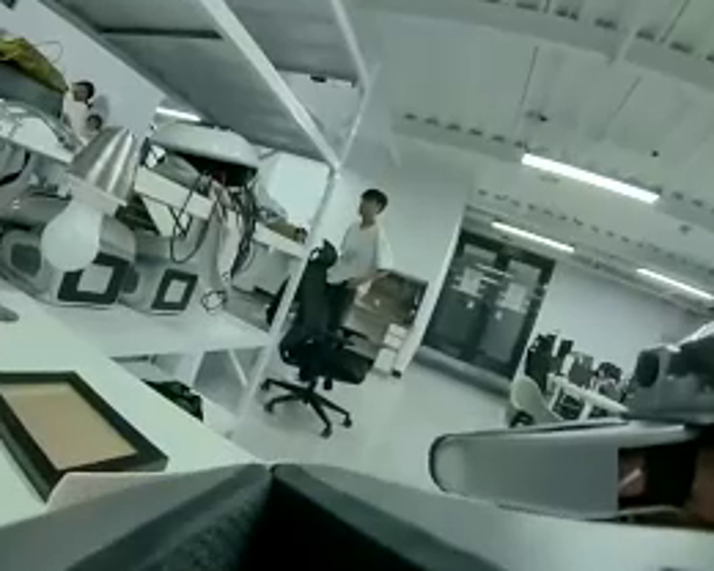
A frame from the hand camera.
- From the camera's point of view, is the spot at pixel (457, 341) more than 7 ft away? Answer yes or no.
- yes
- From the camera's point of view, is the spot at pixel (75, 237) more than 0.6 ft away? Answer yes or no.
- yes
- From the camera's point of view, is the spot at pixel (476, 196) more than 30 ft away? Answer yes or no.
- no
